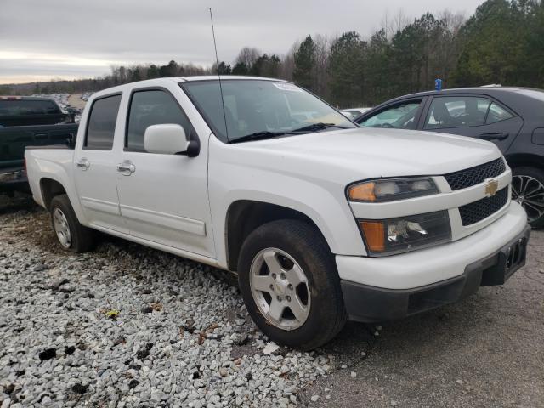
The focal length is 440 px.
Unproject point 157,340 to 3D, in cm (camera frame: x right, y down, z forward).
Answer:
(-78, 94, 303)

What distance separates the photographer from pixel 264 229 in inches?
107

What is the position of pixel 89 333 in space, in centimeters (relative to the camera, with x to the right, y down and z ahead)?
(-131, 93, 316)

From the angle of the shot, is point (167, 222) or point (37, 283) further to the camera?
point (37, 283)

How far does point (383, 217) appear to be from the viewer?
7.41 ft

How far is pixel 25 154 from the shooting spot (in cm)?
551

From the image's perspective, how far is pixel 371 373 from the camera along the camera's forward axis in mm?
2564

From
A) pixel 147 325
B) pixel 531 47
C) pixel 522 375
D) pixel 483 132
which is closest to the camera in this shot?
pixel 522 375

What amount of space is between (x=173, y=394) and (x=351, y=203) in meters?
1.45

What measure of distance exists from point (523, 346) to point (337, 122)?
2.12m

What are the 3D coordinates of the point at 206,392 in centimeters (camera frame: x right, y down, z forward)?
(-36, 105, 247)

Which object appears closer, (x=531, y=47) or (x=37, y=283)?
(x=37, y=283)

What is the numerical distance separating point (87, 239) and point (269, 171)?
3098 millimetres

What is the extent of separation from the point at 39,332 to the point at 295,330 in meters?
1.90

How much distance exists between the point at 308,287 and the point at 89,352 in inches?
61.1

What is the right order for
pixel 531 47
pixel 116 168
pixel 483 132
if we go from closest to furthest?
pixel 116 168 → pixel 483 132 → pixel 531 47

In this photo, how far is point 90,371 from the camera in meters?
2.72

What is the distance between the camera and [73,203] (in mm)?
4668

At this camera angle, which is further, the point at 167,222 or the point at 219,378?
the point at 167,222

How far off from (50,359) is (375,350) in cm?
209

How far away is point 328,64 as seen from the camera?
190 ft

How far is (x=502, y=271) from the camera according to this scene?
2576 millimetres

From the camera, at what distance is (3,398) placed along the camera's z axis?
8.22 ft
